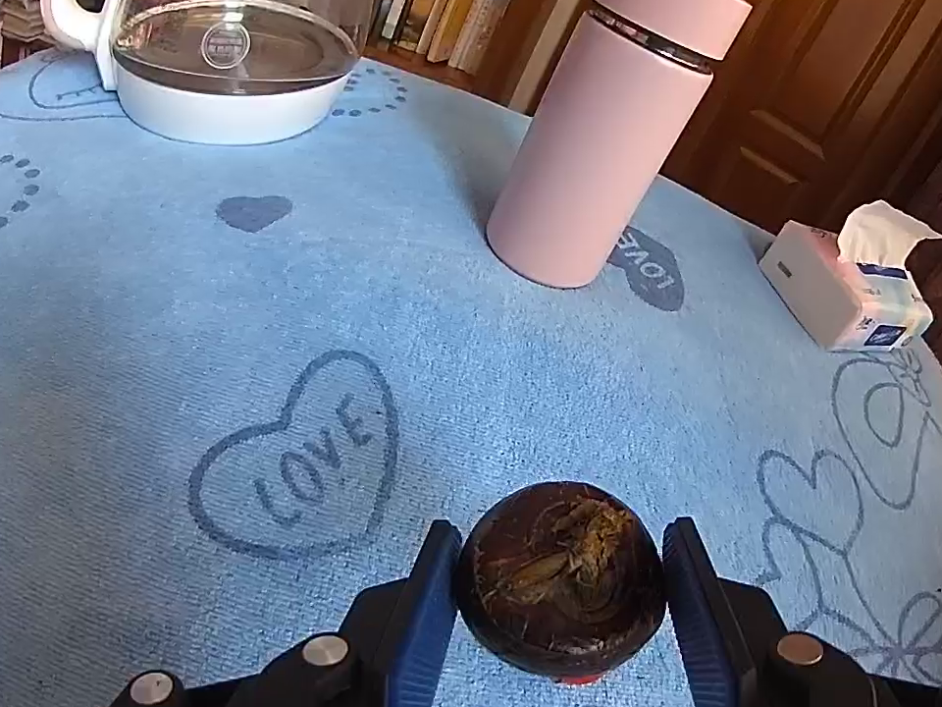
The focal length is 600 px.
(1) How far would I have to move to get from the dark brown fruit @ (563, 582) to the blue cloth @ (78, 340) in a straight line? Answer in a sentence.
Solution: I'd say 16.9 cm.
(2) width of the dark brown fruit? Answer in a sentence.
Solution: I'd put it at 3.9 cm.
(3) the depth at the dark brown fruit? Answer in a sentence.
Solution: I'd estimate 10.7 cm.
